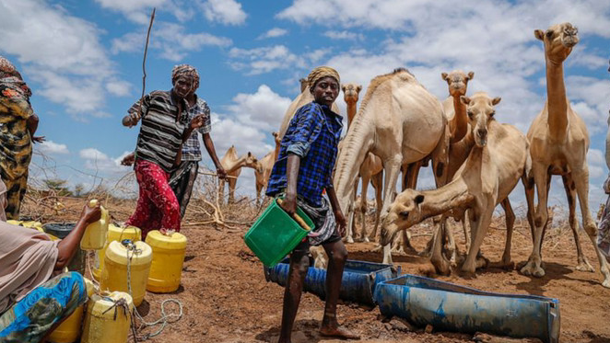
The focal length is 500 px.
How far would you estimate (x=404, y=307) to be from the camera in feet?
15.4

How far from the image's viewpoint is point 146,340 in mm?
4288

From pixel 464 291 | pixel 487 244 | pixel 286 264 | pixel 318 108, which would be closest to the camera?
pixel 318 108

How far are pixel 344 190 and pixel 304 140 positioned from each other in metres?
2.94

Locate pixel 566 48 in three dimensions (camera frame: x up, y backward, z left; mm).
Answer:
(1622, -6552, -3429)

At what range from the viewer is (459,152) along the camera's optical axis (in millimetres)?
9353

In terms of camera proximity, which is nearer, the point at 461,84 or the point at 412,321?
the point at 412,321

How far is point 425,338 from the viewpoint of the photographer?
14.7ft

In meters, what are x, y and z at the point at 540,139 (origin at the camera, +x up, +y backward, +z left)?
(0.49, -7.54, -3.54)

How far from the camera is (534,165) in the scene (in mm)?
7732

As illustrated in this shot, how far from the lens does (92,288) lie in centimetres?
387

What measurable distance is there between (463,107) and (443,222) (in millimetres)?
2204

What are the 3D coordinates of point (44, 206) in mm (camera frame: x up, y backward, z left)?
(-671, -9640, 5004)

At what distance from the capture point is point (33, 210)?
9.42 metres

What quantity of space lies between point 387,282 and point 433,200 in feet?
6.72

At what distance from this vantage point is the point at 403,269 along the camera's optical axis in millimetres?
7249

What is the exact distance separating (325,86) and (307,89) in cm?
566

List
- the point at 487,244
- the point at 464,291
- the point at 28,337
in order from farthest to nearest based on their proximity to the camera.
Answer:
1. the point at 487,244
2. the point at 464,291
3. the point at 28,337

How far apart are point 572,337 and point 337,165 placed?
11.7ft

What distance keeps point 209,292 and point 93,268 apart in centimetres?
130

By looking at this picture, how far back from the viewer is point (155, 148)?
5.44m

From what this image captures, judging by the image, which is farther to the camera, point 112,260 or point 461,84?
point 461,84
